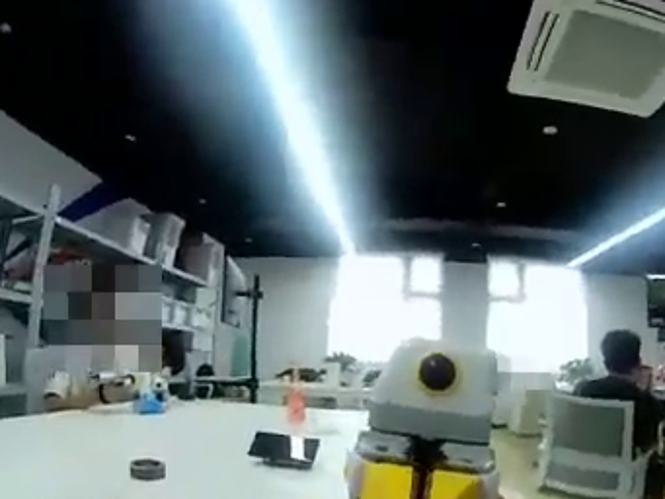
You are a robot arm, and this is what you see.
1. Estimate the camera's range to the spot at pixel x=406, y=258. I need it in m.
5.219m
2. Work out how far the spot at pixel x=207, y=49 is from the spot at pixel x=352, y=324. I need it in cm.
374.7cm
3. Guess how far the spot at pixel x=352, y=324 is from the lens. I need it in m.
5.097m
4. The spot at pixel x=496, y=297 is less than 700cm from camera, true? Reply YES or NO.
YES
